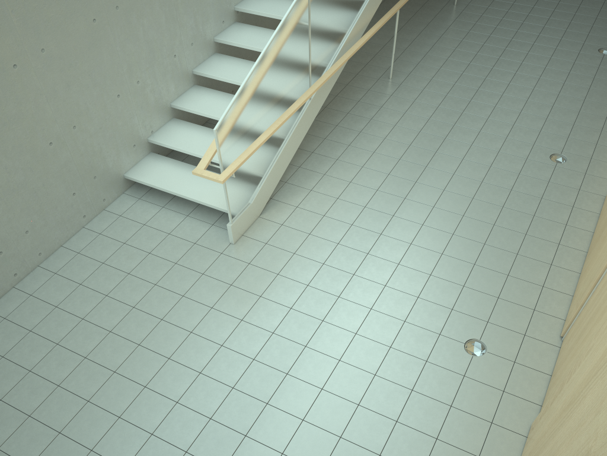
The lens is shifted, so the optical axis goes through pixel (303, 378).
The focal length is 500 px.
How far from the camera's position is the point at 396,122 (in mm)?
6254

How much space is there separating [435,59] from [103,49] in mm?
4724

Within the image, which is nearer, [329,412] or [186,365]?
[329,412]

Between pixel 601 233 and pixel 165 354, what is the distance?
3982 millimetres

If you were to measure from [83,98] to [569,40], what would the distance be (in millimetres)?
6939

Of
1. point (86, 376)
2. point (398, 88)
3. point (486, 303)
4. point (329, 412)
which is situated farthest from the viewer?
point (398, 88)

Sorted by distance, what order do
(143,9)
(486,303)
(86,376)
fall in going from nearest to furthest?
1. (86,376)
2. (486,303)
3. (143,9)

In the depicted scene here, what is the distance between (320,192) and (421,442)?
10.3 ft

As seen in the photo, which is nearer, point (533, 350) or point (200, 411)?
point (200, 411)

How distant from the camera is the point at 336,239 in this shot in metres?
5.07

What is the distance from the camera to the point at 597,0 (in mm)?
8153

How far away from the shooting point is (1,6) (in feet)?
12.4

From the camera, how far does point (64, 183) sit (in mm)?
4858

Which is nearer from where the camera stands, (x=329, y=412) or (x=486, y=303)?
(x=329, y=412)

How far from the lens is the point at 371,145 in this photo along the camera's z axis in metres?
5.99

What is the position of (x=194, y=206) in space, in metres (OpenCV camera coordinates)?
(-1.18, -1.86, 5.42)

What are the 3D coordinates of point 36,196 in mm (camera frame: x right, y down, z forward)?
(-2465, -1679, 4649)

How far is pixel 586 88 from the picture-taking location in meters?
6.61

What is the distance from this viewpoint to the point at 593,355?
109 inches

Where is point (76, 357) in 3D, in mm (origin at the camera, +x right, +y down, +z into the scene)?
(-1943, -187, 4305)

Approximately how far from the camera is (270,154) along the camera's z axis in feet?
16.6

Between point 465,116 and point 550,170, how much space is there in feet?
4.51

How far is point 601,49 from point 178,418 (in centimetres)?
796
